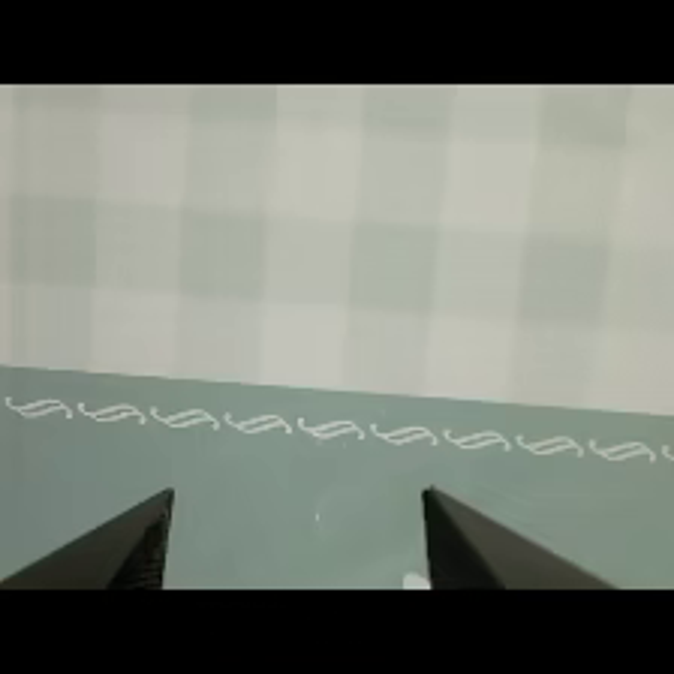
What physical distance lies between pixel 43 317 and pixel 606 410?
27.3 cm

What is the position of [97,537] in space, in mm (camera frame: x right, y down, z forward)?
(-44, 37, 156)

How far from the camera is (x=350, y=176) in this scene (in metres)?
0.317

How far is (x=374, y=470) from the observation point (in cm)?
33.7

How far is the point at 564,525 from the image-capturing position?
1.120 feet

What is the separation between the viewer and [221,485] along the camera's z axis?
338 millimetres

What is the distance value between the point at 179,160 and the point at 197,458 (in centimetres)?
14.0

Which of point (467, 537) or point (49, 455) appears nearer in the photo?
point (467, 537)

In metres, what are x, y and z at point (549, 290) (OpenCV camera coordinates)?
(0.121, -0.040, 0.326)

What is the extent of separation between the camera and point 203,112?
31.3cm

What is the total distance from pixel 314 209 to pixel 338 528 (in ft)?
0.507

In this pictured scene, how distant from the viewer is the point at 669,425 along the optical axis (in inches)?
13.24

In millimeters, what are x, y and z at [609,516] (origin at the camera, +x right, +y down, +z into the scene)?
(156, 70, 341)

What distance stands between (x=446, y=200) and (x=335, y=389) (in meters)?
0.102

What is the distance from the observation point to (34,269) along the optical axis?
0.323 m

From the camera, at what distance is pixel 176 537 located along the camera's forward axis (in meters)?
0.341

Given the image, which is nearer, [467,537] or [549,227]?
[467,537]

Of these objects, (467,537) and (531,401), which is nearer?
(467,537)

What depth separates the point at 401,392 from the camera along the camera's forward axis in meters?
0.333

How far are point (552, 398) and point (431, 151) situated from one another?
0.131 metres

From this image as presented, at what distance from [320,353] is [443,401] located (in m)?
0.064
